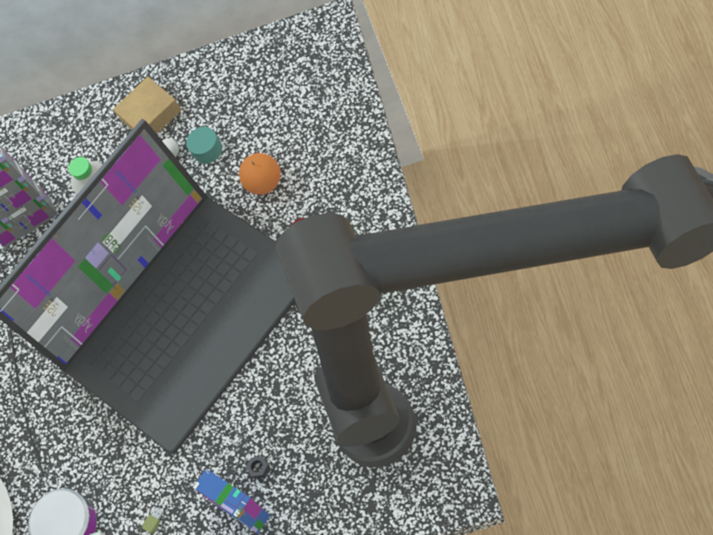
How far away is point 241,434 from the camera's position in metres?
1.78

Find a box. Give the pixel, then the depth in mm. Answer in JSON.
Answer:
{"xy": [232, 501], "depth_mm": 1655}

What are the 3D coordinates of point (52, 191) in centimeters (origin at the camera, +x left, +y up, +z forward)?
(45.8, 11.5, 202.4)

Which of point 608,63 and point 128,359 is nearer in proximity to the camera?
point 128,359

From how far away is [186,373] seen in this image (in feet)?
6.00

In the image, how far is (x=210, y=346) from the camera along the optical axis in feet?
6.03

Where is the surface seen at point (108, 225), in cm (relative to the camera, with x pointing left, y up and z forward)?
(33.6, 5.7, 181.5)

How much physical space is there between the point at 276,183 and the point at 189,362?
28.5 cm

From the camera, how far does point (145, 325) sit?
1.87 metres

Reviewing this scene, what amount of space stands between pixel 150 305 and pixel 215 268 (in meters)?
0.10

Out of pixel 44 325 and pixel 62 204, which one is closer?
pixel 44 325

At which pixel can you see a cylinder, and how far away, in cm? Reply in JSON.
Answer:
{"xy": [204, 145], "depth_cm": 195.8}

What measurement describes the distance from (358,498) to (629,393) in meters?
0.79

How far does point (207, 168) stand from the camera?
1976 mm

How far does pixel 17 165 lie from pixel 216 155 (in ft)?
0.93

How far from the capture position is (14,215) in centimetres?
195.3

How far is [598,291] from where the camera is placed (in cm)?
243.1

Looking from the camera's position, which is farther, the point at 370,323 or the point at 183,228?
the point at 183,228

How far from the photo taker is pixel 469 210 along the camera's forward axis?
2.56 meters
